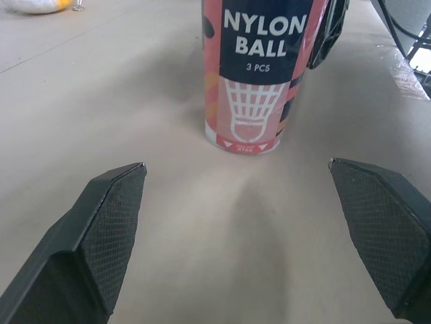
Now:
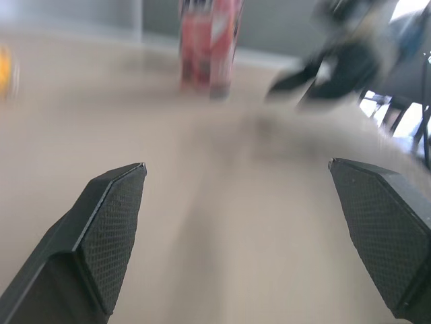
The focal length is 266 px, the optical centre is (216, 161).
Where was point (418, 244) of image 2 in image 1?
on the gripper
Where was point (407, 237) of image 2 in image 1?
on the gripper
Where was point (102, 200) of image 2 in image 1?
on the gripper
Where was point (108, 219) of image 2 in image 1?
on the gripper
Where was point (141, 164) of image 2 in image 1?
on the gripper
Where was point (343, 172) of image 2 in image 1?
on the gripper
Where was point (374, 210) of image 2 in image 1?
on the gripper
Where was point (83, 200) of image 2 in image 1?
on the gripper
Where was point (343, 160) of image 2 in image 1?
on the gripper
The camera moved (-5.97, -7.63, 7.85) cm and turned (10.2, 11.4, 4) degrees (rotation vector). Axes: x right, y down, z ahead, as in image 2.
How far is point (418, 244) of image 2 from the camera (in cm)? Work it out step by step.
Match in image 1: it moves with the camera, so can't triangulate
Depth by eye ≈ 5.8 cm
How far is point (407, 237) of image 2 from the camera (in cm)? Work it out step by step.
Match in image 1: it moves with the camera, so can't triangulate
Depth by eye ≈ 6.1 cm
